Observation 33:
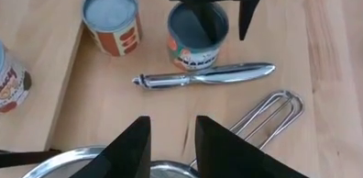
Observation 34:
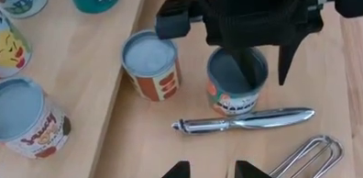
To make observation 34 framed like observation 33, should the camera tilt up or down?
Down
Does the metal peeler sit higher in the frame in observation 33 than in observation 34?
Yes
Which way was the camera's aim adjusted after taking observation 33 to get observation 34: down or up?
Up
